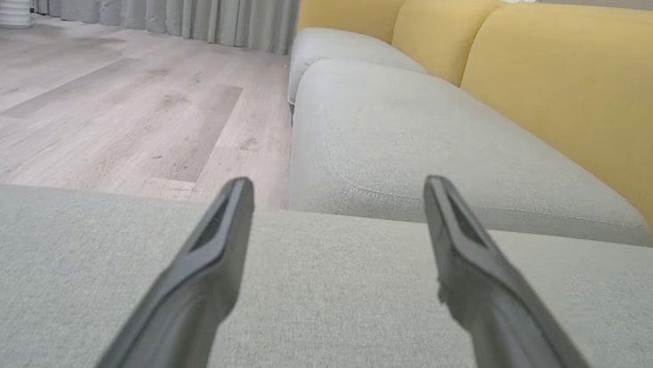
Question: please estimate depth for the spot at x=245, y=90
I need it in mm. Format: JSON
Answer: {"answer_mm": 2260}

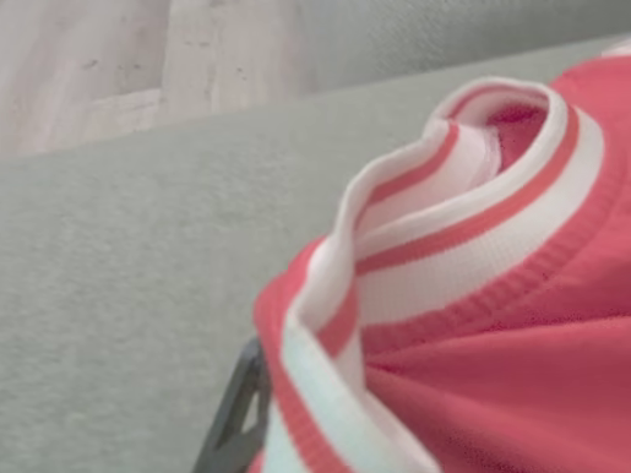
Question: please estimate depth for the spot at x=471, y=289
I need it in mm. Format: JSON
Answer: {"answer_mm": 110}

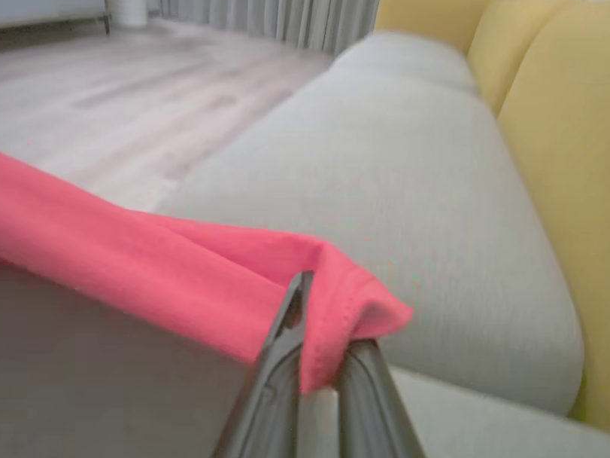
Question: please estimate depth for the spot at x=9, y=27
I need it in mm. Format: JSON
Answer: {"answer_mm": 2378}

